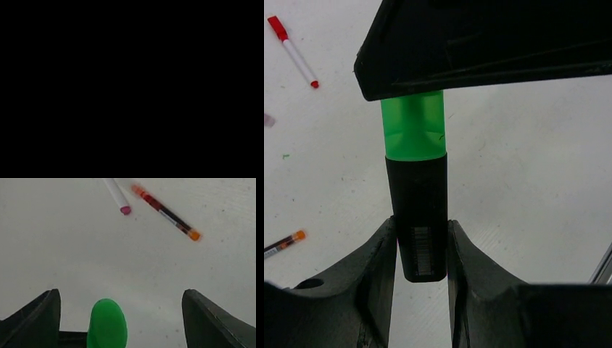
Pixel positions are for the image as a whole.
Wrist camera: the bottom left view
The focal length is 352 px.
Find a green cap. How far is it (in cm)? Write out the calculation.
Pixel: (106, 333)
Opposite edges: (86, 336), (126, 336)
Span in the image = 126 - 86 = 40 px
True span: about 1.8 cm
Depth = focal length * true span / span in the image = 352 * 1.8 / 40 = 15.8 cm
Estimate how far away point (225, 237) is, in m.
0.366
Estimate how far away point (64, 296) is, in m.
0.511
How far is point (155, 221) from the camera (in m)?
0.424
